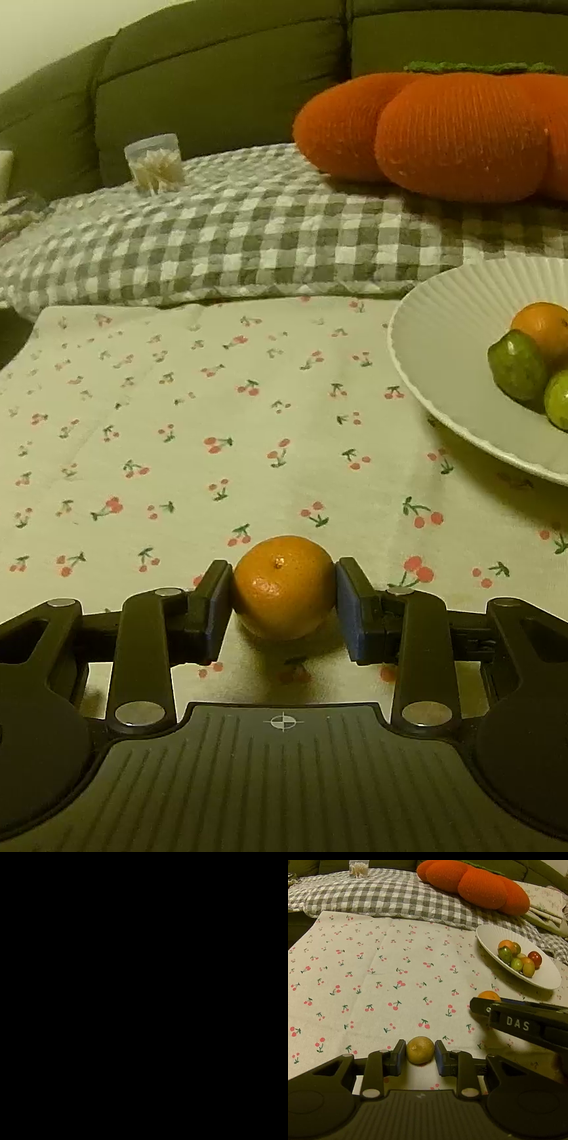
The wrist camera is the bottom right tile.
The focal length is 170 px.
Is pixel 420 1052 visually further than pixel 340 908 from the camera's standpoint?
No

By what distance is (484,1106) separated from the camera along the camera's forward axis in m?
0.052

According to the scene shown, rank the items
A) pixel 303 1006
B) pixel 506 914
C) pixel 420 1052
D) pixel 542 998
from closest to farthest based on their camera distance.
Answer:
pixel 420 1052
pixel 303 1006
pixel 542 998
pixel 506 914

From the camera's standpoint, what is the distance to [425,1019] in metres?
0.200

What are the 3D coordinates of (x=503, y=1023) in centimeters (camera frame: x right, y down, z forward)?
(6.0, 1.8, 12.3)

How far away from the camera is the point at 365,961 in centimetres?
24.5

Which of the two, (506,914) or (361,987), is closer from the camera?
(361,987)

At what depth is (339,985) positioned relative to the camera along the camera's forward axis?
20.6cm

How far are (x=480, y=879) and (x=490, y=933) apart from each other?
0.145 metres

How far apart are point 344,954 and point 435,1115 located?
27.2cm

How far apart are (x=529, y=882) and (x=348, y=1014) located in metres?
1.091

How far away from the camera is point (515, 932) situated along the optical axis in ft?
1.229

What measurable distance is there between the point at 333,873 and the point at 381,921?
0.674m

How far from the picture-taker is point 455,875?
33.0 cm

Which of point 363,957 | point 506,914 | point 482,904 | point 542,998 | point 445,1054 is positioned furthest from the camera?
point 506,914

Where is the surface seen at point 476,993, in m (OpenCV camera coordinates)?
(0.071, -0.010, 0.243)

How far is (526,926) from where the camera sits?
1.447ft

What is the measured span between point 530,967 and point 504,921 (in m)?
0.201

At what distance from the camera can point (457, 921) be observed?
1.206ft

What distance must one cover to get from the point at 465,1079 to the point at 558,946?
647mm

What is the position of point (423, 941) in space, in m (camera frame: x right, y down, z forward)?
(-0.008, -0.113, 0.311)

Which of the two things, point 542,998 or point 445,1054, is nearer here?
point 445,1054

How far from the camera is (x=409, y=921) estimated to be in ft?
1.168
